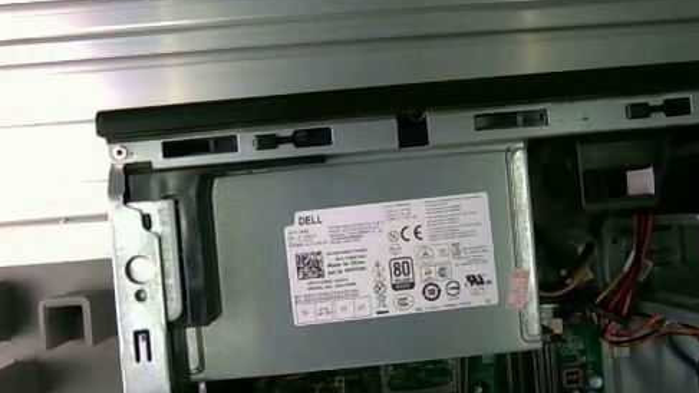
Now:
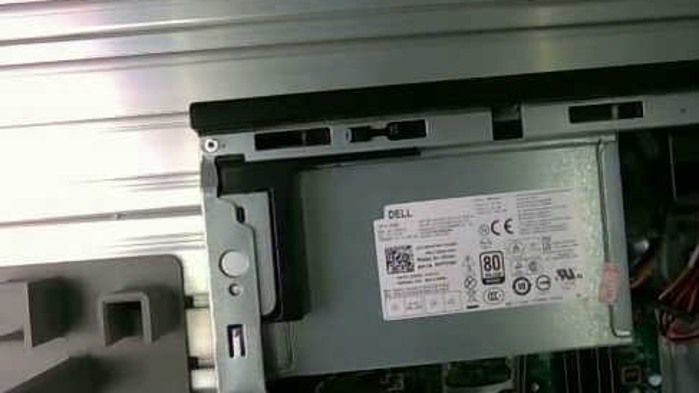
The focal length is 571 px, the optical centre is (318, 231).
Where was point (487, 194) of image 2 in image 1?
[396, 200]
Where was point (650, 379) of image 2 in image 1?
[591, 381]
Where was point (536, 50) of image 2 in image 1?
[480, 56]
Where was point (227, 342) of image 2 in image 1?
[133, 347]
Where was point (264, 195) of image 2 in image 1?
[171, 202]
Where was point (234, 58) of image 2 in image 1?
[181, 62]
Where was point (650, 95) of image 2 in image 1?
[555, 103]
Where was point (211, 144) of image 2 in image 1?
[120, 151]
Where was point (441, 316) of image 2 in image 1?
[351, 321]
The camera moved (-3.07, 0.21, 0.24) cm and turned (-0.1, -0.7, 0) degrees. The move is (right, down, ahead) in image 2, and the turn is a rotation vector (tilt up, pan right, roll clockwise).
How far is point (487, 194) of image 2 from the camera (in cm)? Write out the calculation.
Match in image 1: (396, 200)
Lens distortion: small
Corrected for the turn = (396, 200) rotated by (0.1, 0.7, 0) degrees = (403, 199)
Disparity in x = 403 − 487 = -84 px
Pixels from centre = 403 − 318 = 85 px
Depth = (focal length × move right − pixels from centre × move ahead) / disparity = (571 × (-3.07) − 85 × 0.24) / (-84) = (-1752.97 − 20.4) / (-84) = -1773.37 / (-84) = 21.1 cm
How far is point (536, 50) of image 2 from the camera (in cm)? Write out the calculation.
Match in image 1: (480, 56)
Lens distortion: small
Corrected for the turn = (480, 56) rotated by (0.1, 0.7, 0) degrees = (488, 54)
Disparity in x = 488 − 536 = -48 px
Pixels from centre = 488 − 318 = 170 px
Depth = (focal length × move right − pixels from centre × move ahead) / disparity = (571 × (-3.07) − 170 × 0.24) / (-48) = (-1752.97 − 40.8) / (-48) = -1793.77 / (-48) = 37.4 cm
